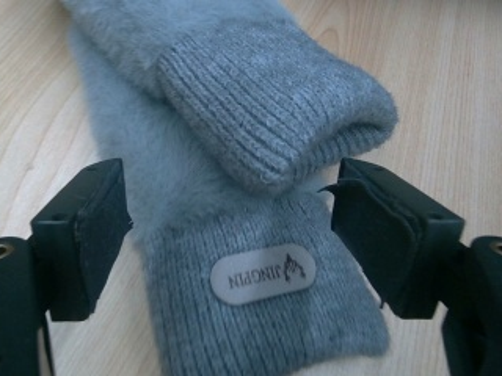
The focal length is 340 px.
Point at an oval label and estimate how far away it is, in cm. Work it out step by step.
Position in the image: (264, 274)
Edges: (211, 286), (316, 261)
Apparent size = √((316 - 211)² + (286 - 261)²) = 108 px
Real size ≈ 4.3 cm
Depth = focal length × real size / apparent size = 340 × 4.3 / 108 = 13.5 cm
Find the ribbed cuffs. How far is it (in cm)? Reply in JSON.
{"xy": [253, 118], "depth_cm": 13.0}
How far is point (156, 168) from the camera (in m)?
0.162
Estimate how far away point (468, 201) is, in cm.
17.0
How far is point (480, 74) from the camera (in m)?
0.211
